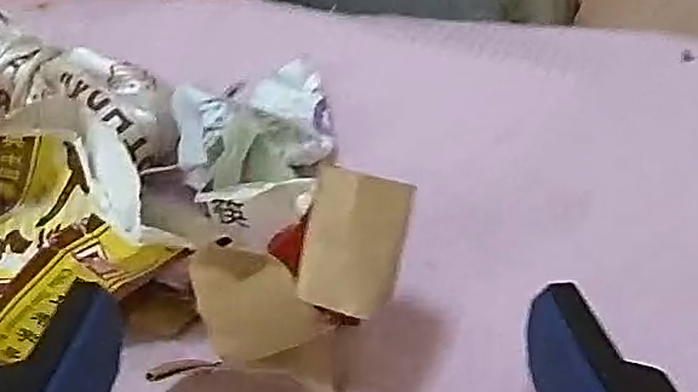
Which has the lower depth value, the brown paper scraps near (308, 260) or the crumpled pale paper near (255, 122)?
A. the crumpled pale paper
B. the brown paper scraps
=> B
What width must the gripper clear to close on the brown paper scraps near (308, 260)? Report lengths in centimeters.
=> 1.7 centimeters
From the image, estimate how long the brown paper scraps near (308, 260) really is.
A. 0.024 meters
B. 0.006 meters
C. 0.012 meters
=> A
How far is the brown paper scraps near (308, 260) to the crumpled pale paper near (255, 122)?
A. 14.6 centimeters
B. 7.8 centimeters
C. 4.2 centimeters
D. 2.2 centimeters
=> B
